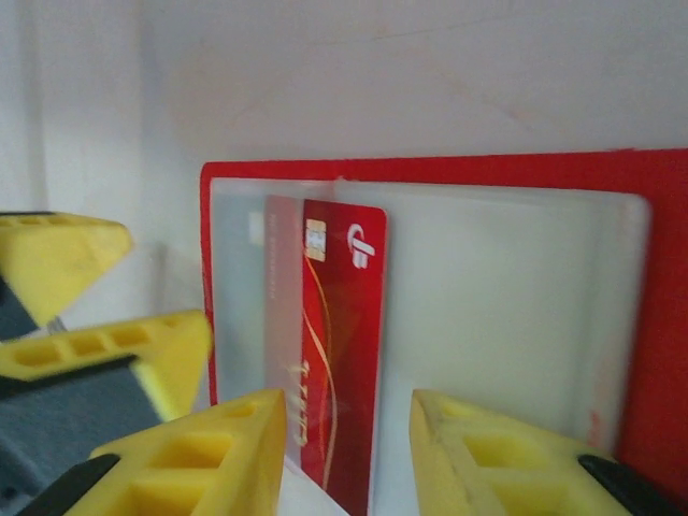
With the red credit card as reference, camera depth of the red cover at pixel (653, 445): closer.
Taking the red credit card as reference, the red cover at pixel (653, 445) appears on the right side in the photo.
